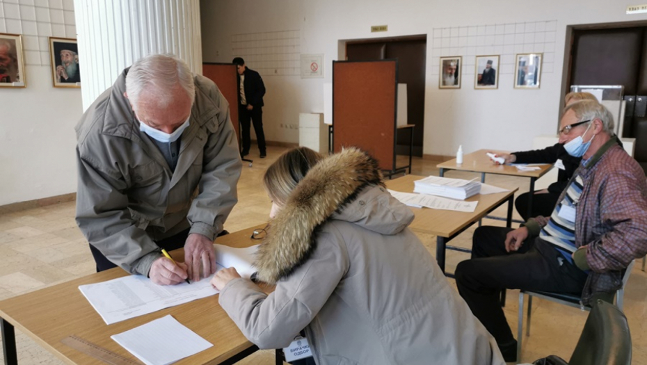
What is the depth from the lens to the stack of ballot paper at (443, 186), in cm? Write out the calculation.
Edges: (414, 184), (481, 190)
Actual span across the view ≈ 37.8 cm
Span in the image = √((481 - 414)² + (190 - 184)²) = 67 px
Focal length ≈ 480 px
Depth = focal length × actual span / span in the image = 480 × 37.8 / 67 = 270.8 cm
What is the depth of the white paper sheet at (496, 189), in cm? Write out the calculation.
Edges: (480, 188), (509, 190)
Actual span across the view ≈ 17.1 cm
Span in the image = √((509 - 480)² + (190 - 188)²) = 29 px
Depth = focal length × actual span / span in the image = 480 × 17.1 / 29 = 283.0 cm
